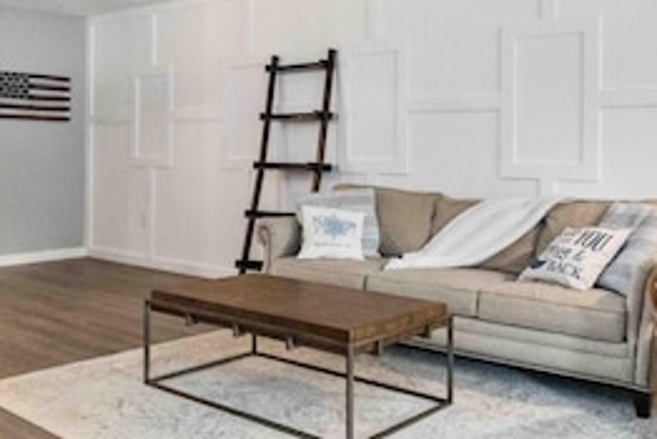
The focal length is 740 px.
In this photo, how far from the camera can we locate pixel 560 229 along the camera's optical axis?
3923mm

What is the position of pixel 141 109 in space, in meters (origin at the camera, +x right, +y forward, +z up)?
(-1.76, 7.07, 1.06)

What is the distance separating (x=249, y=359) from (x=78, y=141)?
14.8 feet

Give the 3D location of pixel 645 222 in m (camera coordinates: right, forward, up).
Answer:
(1.54, 3.54, -0.01)

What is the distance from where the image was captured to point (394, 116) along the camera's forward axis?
5123 millimetres

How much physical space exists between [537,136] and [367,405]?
205cm

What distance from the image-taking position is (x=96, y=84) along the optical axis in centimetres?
753

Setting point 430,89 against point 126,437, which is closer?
point 126,437

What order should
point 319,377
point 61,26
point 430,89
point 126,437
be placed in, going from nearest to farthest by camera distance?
point 126,437 < point 319,377 < point 430,89 < point 61,26

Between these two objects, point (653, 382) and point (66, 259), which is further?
point (66, 259)

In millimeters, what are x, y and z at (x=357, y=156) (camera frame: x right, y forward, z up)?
(217, 5371, 466)

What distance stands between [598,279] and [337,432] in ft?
4.56

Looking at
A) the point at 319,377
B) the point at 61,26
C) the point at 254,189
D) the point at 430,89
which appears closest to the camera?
the point at 319,377

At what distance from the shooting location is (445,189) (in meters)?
4.89

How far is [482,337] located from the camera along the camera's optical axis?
141 inches

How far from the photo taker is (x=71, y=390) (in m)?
3.48

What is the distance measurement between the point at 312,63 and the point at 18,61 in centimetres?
324

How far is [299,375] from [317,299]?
1.95ft

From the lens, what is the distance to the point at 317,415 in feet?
10.4

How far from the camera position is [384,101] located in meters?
5.18

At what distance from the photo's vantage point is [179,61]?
668 cm

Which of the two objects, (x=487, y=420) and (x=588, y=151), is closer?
(x=487, y=420)

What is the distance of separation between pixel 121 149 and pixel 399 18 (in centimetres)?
347
